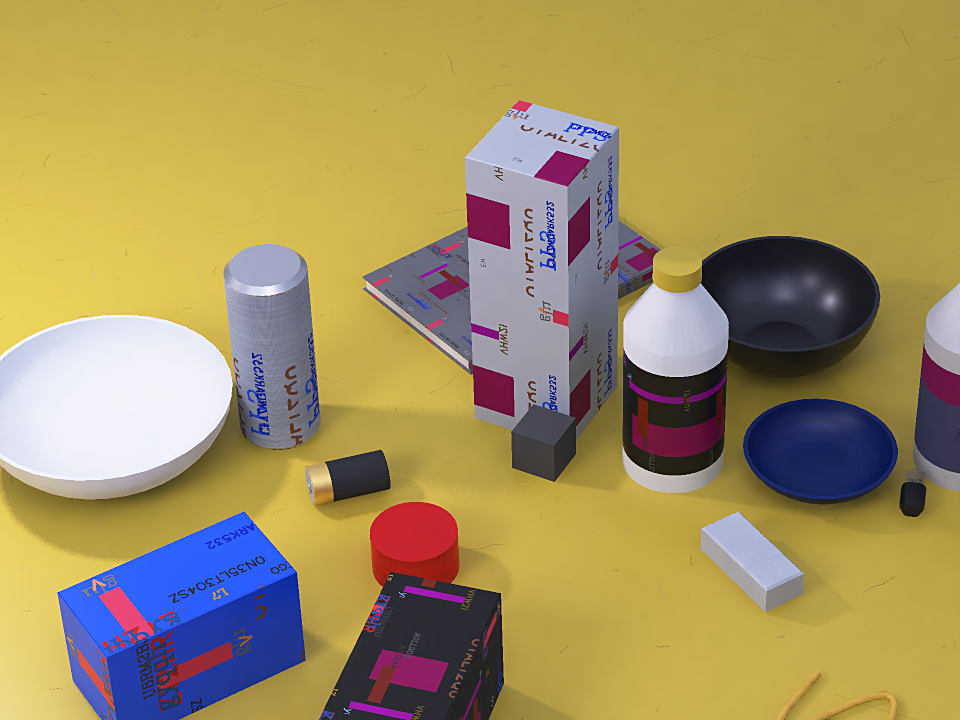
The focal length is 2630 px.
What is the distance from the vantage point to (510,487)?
1686mm

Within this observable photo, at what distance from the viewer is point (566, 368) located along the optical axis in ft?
5.485

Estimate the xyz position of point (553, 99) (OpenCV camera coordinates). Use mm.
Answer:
(57, -202, 2037)

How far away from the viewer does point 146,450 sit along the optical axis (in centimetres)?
171.8

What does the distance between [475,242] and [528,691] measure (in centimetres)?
28.8

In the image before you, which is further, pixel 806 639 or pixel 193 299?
pixel 193 299

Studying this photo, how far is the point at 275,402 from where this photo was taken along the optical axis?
1.691 meters

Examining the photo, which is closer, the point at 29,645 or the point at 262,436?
the point at 29,645

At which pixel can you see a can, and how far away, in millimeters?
[272, 346], 1662 millimeters

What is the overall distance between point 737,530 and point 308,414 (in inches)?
11.54

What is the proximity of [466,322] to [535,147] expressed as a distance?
22.0 centimetres

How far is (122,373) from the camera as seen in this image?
1764mm

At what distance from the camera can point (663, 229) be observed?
74.80 inches

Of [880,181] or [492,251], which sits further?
[880,181]

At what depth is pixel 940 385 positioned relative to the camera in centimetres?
163.0

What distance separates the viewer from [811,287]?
1810 millimetres

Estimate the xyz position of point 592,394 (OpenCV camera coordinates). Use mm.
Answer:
(74, 23, 1722)

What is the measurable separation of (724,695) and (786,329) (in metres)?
0.345

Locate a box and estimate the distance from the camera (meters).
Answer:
(184,624), 1.494 meters
